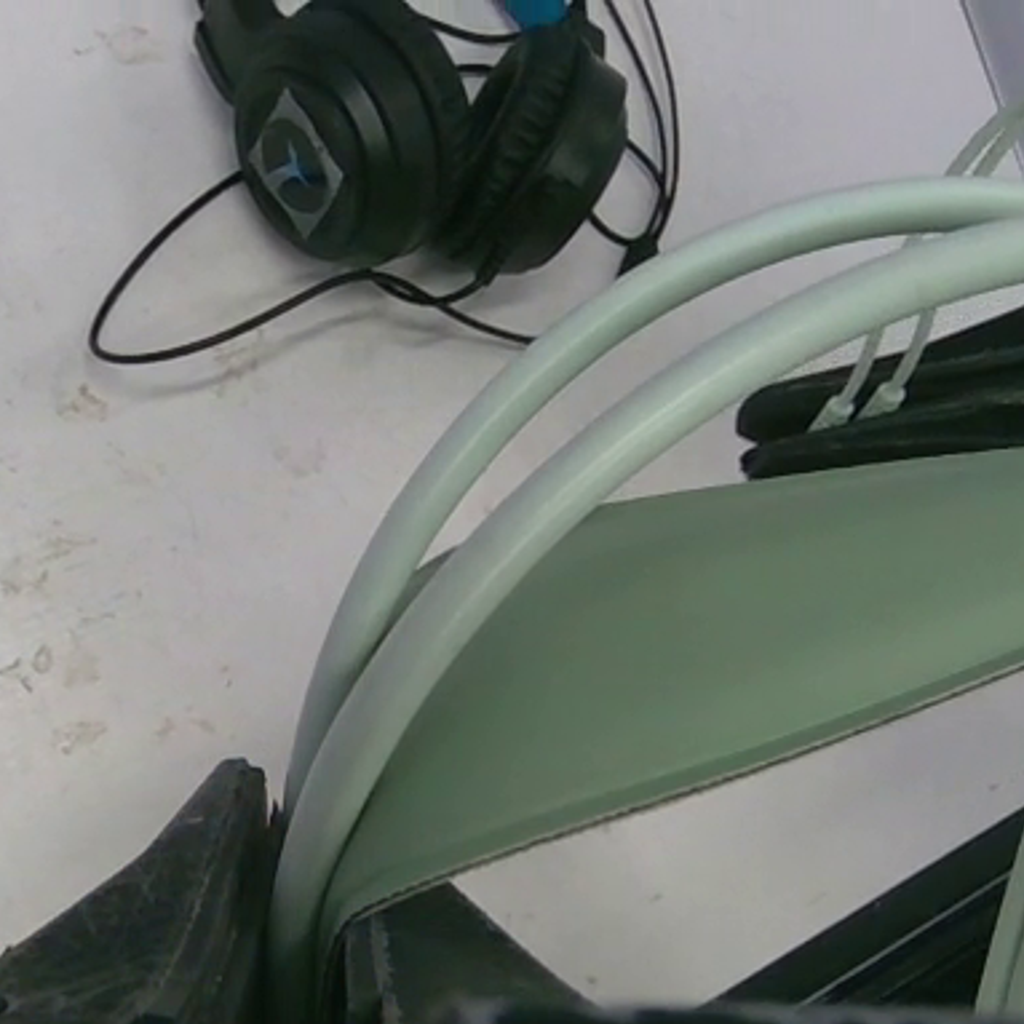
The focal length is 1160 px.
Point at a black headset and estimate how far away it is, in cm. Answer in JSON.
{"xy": [391, 167], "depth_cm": 43.2}
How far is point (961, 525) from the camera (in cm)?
11.5
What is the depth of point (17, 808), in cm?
44.4
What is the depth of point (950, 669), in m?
0.105
